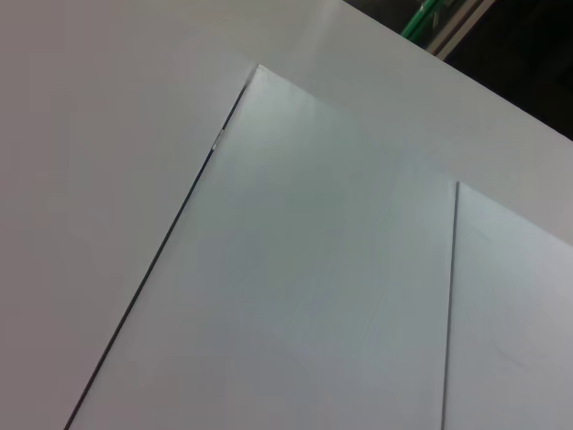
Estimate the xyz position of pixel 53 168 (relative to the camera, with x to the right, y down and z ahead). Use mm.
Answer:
(-260, -52, 625)

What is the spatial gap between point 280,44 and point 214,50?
147 millimetres

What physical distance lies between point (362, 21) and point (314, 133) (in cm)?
40.3

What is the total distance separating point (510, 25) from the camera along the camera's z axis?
9.433ft

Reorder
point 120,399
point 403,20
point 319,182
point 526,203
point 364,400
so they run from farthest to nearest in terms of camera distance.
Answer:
point 403,20, point 526,203, point 319,182, point 364,400, point 120,399

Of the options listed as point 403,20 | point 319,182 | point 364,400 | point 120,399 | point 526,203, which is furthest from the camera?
point 403,20

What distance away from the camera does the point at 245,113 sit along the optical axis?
82.8 cm

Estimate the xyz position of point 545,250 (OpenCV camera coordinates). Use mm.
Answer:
(451, 62, 987)

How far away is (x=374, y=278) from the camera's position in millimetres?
763

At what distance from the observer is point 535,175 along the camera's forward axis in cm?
112.0

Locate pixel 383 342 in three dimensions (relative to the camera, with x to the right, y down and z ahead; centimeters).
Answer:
(12.3, 16.2, 71.2)

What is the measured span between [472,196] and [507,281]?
6.38 inches

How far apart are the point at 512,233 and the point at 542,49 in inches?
88.24

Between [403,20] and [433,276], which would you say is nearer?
[433,276]

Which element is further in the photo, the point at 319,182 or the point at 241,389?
the point at 319,182

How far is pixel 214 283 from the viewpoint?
641 mm

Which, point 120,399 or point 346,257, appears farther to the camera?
point 346,257

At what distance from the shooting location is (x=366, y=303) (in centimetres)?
73.4

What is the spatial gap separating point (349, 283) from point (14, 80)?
0.483 meters

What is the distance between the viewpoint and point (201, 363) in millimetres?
583

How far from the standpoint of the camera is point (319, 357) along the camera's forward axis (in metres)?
0.655

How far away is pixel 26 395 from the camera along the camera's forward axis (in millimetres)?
491

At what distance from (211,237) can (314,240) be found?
0.149 m
